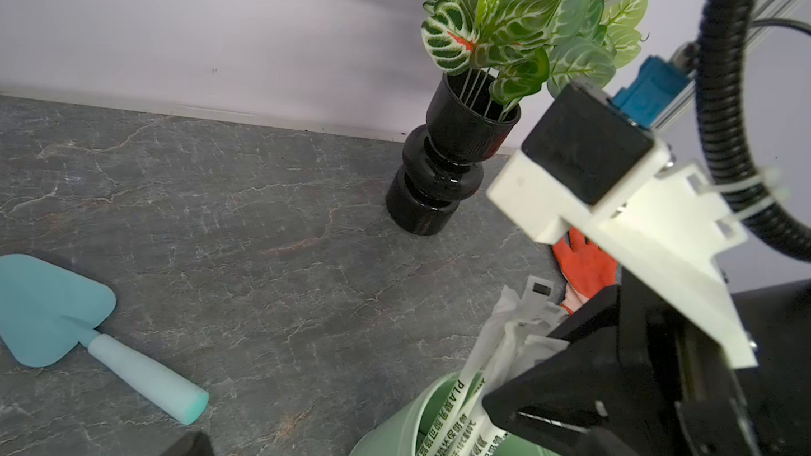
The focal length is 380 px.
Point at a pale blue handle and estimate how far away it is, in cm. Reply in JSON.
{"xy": [156, 382], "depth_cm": 28.8}
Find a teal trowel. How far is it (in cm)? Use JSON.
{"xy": [45, 308], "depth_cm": 30.8}
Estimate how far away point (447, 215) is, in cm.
48.1
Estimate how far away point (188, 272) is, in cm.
37.3
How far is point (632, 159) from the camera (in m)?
0.111
